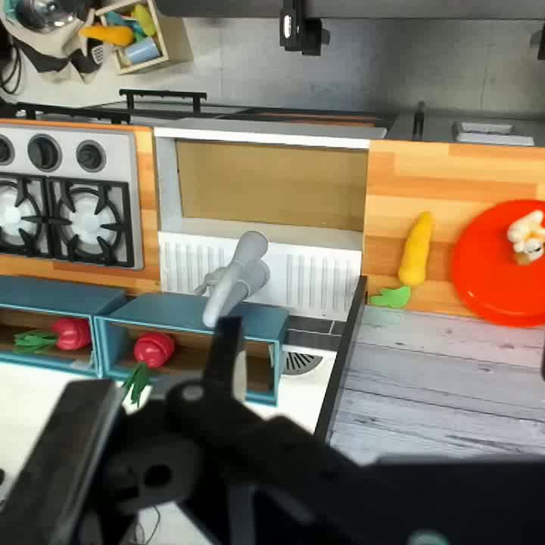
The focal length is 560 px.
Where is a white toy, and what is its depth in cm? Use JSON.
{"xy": [528, 235], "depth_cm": 73.0}
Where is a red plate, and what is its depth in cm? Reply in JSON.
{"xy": [477, 275], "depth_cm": 78.7}
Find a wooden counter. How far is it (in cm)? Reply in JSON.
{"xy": [461, 167], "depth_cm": 74.8}
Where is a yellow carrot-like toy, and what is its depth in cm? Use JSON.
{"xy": [417, 249], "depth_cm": 78.2}
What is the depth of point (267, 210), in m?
0.945
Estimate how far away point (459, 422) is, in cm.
60.1
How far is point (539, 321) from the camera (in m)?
0.773
